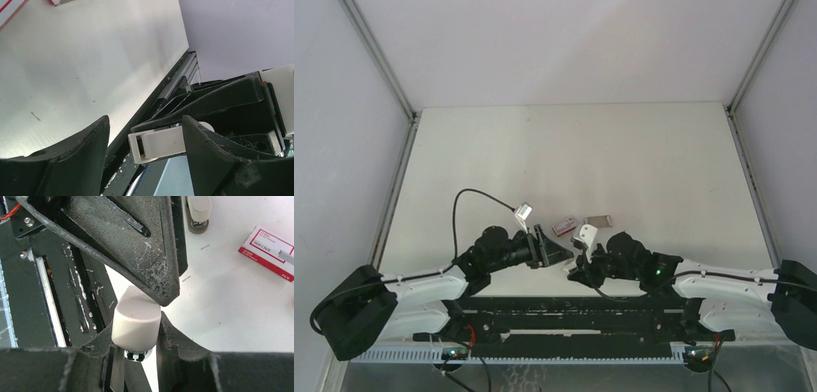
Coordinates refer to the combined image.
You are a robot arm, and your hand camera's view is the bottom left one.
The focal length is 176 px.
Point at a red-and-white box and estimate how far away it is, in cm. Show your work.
Location: (274, 252)
Edge pixels: (268, 268), (282, 239)
Span in pixels = √((282 - 268)² + (268 - 239)²) = 32 px
Physical span ≈ 3.7 cm
Distance from the camera = focal length · physical span / span in pixels = 176 · 3.7 / 32 = 20.4 cm
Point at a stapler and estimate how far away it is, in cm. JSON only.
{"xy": [135, 320], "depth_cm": 8.5}
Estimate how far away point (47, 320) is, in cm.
24.7
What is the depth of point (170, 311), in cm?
22.3
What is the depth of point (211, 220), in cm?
23.7
